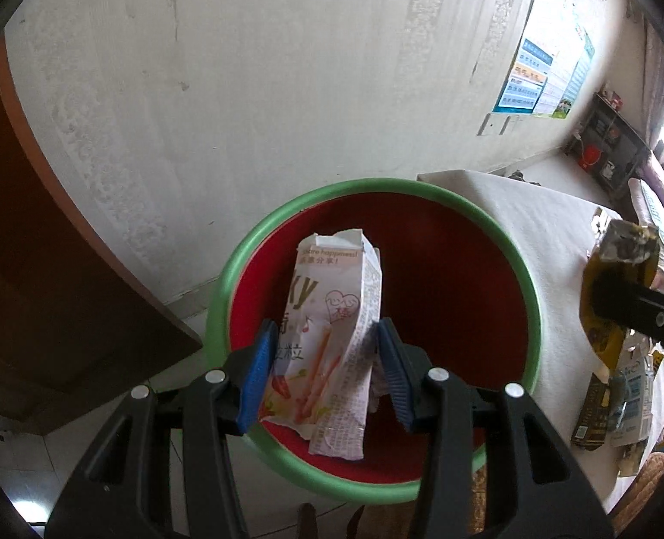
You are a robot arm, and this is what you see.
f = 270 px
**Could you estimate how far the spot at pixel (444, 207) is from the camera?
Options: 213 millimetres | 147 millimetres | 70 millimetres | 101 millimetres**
213 millimetres

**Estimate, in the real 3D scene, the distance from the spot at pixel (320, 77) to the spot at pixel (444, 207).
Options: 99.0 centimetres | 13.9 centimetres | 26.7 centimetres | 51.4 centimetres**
26.7 centimetres

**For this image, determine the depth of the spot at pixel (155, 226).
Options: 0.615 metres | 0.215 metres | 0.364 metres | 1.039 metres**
0.364 metres

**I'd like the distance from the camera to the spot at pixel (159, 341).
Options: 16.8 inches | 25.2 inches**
16.8 inches

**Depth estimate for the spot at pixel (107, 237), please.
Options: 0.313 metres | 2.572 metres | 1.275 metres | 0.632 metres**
0.313 metres

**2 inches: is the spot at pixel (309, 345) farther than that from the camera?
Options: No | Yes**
Yes

